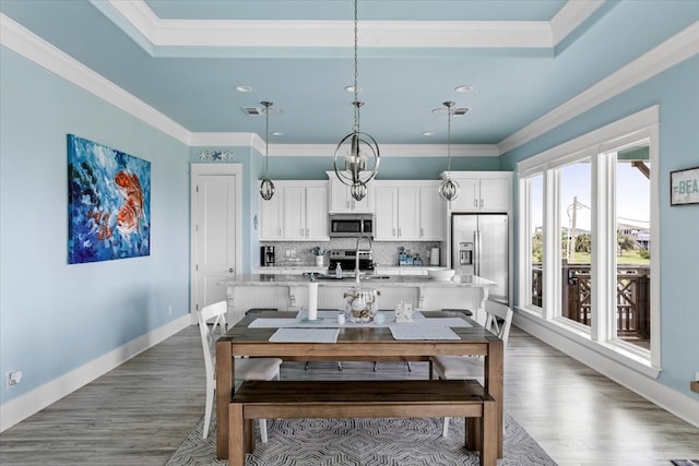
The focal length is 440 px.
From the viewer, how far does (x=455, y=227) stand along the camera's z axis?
6488mm

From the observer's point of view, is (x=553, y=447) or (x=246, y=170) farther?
(x=246, y=170)

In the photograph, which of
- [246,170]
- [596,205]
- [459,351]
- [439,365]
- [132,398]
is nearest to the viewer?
[459,351]

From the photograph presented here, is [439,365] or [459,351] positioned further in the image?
[439,365]

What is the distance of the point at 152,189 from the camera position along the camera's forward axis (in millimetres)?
5172

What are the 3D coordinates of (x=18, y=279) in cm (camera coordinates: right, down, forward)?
(-233, 33, 307)

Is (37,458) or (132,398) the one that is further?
(132,398)

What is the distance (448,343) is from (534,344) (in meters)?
3.39

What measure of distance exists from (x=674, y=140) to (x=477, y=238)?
3.28m

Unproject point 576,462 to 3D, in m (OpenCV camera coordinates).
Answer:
(1.35, 1.37, 2.60)

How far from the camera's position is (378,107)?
16.1 ft

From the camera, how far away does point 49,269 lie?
11.1 feet

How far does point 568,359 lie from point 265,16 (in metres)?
4.44

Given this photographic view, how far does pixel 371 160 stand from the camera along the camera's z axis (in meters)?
7.12

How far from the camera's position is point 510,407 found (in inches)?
134

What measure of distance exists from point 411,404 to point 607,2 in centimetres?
275

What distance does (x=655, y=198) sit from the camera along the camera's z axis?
11.4 ft

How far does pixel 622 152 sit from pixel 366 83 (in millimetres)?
2511

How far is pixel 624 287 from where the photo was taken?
437 cm

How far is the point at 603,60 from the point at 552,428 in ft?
9.39

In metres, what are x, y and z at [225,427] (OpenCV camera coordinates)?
(-0.73, 1.15, 2.58)

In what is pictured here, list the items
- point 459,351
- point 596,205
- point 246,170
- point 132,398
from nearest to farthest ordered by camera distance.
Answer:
1. point 459,351
2. point 132,398
3. point 596,205
4. point 246,170

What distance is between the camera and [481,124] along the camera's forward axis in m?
5.75
